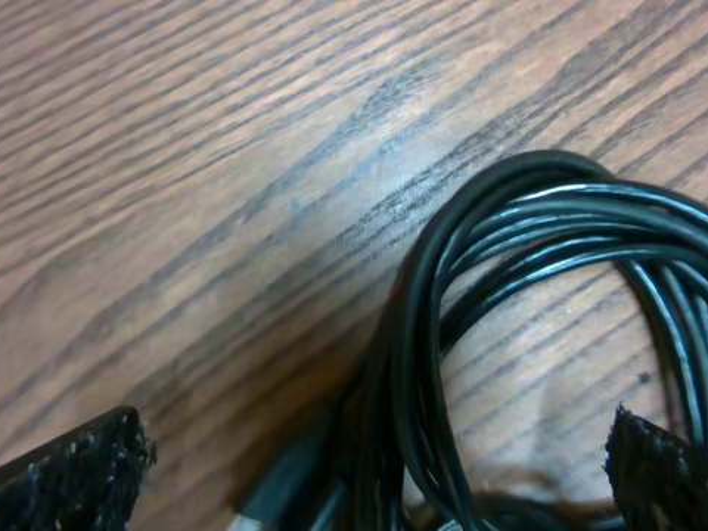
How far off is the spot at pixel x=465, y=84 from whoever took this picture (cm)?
12.8
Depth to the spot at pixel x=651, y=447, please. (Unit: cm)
7.9
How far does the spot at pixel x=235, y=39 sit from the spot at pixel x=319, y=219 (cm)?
5.4
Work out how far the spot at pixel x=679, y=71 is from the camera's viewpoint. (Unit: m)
0.125
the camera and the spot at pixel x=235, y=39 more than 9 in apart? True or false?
false
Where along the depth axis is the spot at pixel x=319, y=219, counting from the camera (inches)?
5.0
